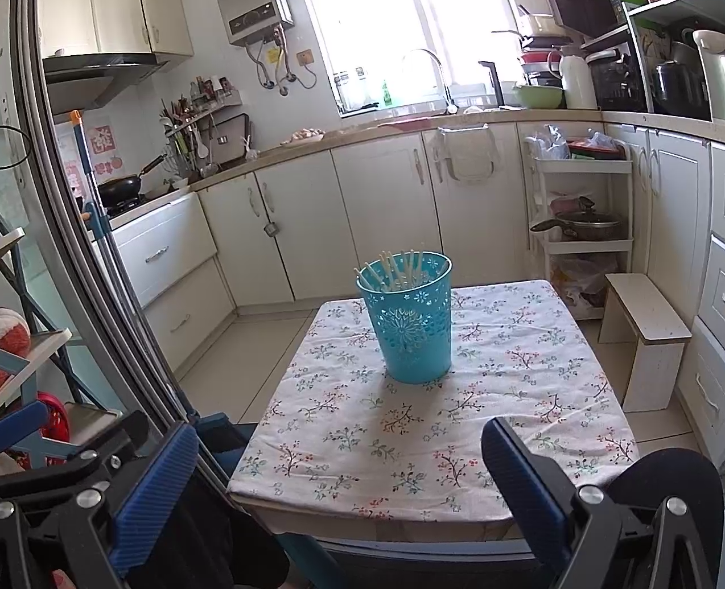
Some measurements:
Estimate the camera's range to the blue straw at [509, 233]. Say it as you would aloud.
Not found

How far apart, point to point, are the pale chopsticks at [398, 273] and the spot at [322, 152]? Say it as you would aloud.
One hundred one centimetres

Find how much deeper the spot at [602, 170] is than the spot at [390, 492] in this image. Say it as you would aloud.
Fifty-four centimetres

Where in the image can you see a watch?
Not in the image

